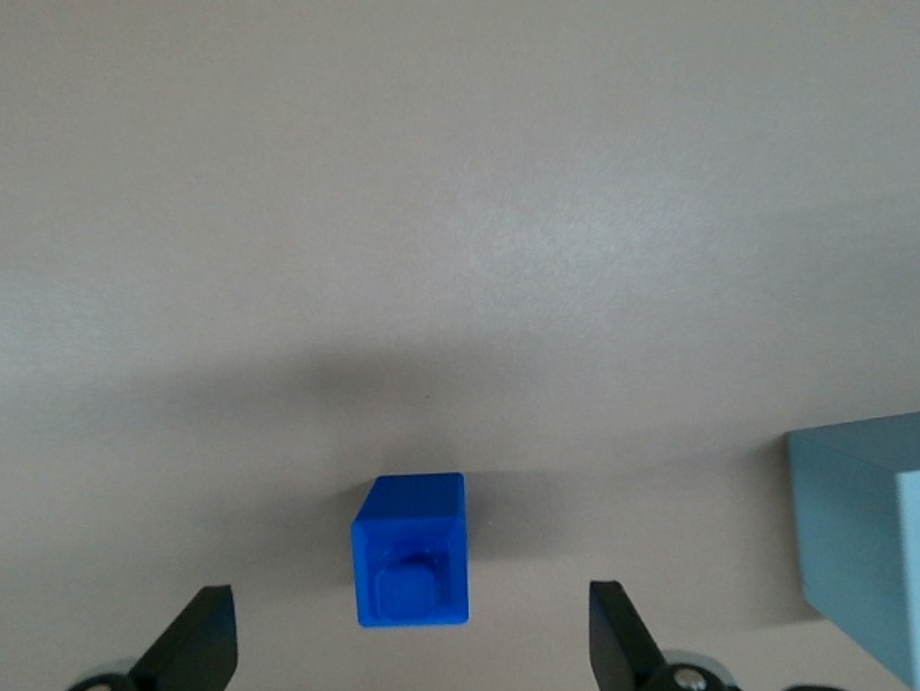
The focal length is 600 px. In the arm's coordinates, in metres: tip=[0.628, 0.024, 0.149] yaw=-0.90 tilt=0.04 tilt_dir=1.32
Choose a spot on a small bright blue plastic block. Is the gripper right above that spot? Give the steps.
Small bright blue plastic block: pixel (408, 527)
Spot straight below the gripper: (445, 447)
Offset right in the image ≈ -0.013 m
Offset up in the image ≈ -0.018 m
Image right, in the arm's axes = (cos(yaw), sin(yaw)) = (cos(-0.90), sin(-0.90)) = (0.622, -0.783)
Image up, in the arm's axes = (-sin(yaw), cos(yaw)) = (0.783, 0.622)
Move = offset right × image right + offset up × image up = -0.013 × (0.622, -0.783) + (-0.018) × (0.783, 0.622) = (-0.022, -0.001) m
Goal = tip + move = (0.628, 0.024) + (-0.022, -0.001) = (0.606, 0.023) m
Length of the move = √((-0.022)² + (-0.001)²) = 0.022 m
Lined up (within 0.02 m)? 0.022 ≥ 0.02, so no
